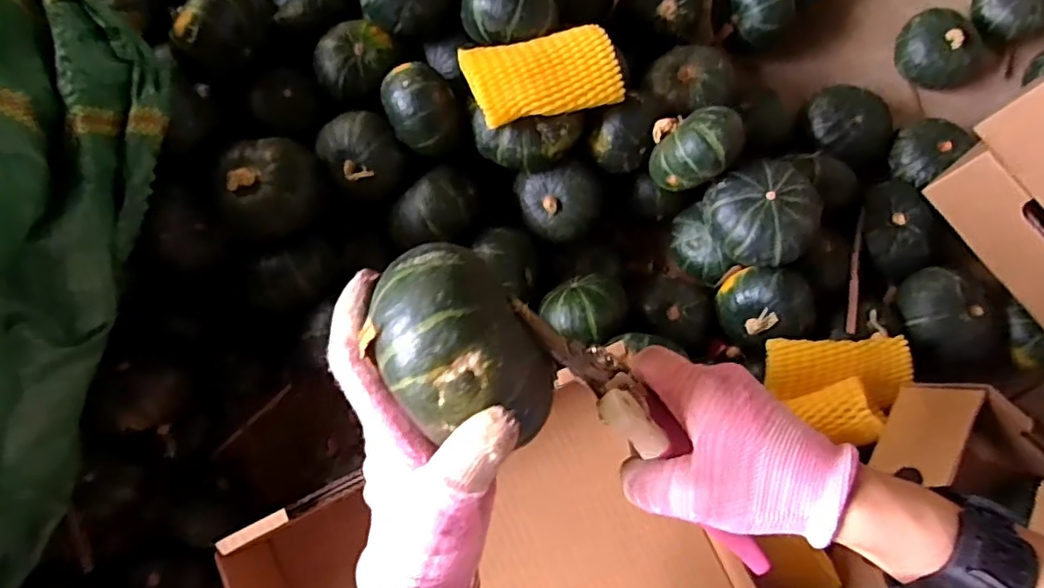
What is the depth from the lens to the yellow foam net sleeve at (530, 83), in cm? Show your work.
Edges: (470, 90), (619, 60)
Real size across the view ≈ 12.5 cm
Size in pixels = √((619 - 470)² + (90 - 60)²) = 152 px
Focal length ≈ 620 px
Distance from the camera = focal length · real size / size in pixels = 620 · 12.5 / 152 = 51.0 cm
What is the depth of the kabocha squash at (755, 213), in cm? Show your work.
Edges: (702, 209), (823, 209)
Real size across the view ≈ 10.8 cm
Size in pixels = 823 - 702 = 121 px
Distance from the camera = focal length · real size / size in pixels = 620 · 10.8 / 121 = 55.3 cm
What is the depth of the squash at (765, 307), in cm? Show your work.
Edges: (715, 308), (816, 308)
Real size across the view ≈ 9.3 cm
Size in pixels = 816 - 715 = 101 px
Distance from the camera = focal length · real size / size in pixels = 620 · 9.3 / 101 = 57.1 cm
